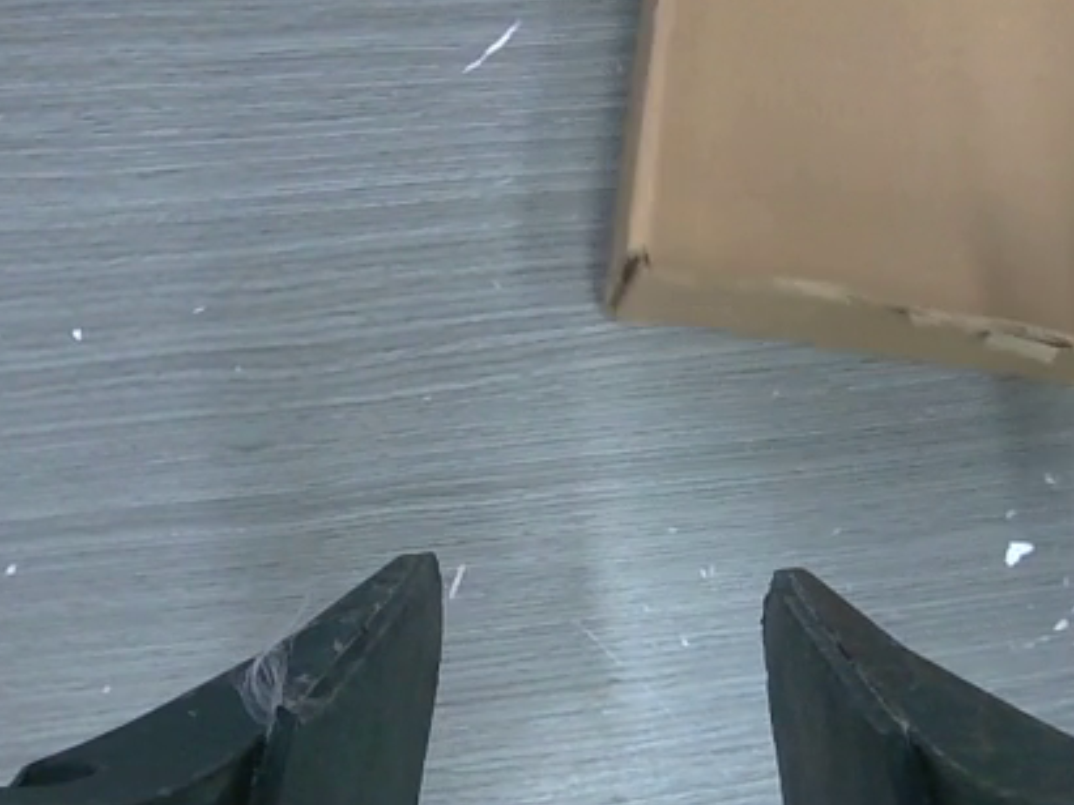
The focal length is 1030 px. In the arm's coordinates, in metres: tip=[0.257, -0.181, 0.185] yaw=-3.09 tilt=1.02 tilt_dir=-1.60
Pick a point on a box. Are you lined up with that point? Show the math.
Box: pixel (1043, 100)
Spot straight below the gripper: (520, 581)
Error right in the image ≈ 0.179 m
Error up in the image ≈ 0.170 m
Image right, in the arm's axes = (cos(yaw), sin(yaw)) = (cos(-3.09), sin(-3.09)) = (-0.999, -0.052)
Image up, in the arm's axes = (-sin(yaw), cos(yaw)) = (0.052, -0.999)
Move = error right · image right + error up · image up = 0.179 · (-0.999, -0.052) + 0.170 · (0.052, -0.999) = (-0.170, -0.179) m
Goal = tip + move = (0.257, -0.181) + (-0.170, -0.179) = (0.087, -0.360) m
Length of the move = √((-0.170)² + (-0.179)²) = 0.247 m
Lined up (within 0.02 m)? 0.247 ≥ 0.02, so no
